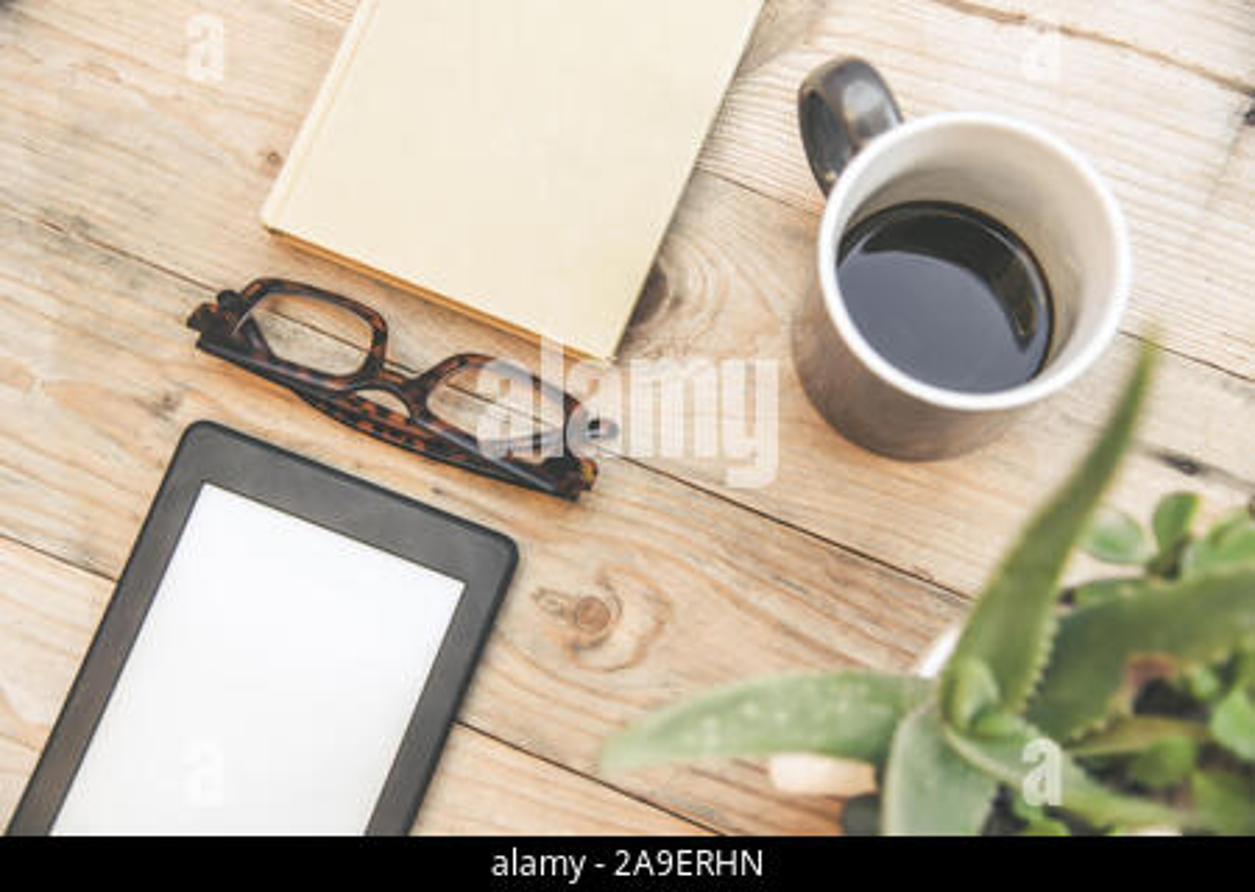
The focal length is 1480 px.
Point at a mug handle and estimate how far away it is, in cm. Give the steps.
Location: (843, 115)
Edge pixels: (818, 182), (863, 62)
Size in the image = √((863 - 818)² + (182 - 62)²) = 128 px
Actual size ≈ 3.7 cm
Depth = focal length × actual size / size in the image = 1480 × 3.7 / 128 = 42.8 cm
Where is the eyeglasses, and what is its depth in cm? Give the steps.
Location: (416, 397)
Edge pixels: (199, 308), (595, 464)
Size in the image = √((595 - 199)² + (464 - 308)²) = 426 px
Actual size ≈ 14.8 cm
Depth = focal length × actual size / size in the image = 1480 × 14.8 / 426 = 51.4 cm
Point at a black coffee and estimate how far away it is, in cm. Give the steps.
Location: (946, 296)
Edge pixels: (849, 235), (1044, 358)
Size in the image = √((1044 - 849)² + (358 - 235)²) = 231 px
Actual size ≈ 7.4 cm
Depth = focal length × actual size / size in the image = 1480 × 7.4 / 231 = 47.4 cm
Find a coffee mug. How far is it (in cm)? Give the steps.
Location: (966, 179)
Edge pixels: (868, 65), (969, 450)
Size in the image = √((969 - 868)² + (450 - 65)²) = 398 px
Actual size ≈ 11.8 cm
Depth = focal length × actual size / size in the image = 1480 × 11.8 / 398 = 43.9 cm
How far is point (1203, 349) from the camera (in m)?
0.51
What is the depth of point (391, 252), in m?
0.51
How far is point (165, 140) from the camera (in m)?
0.53
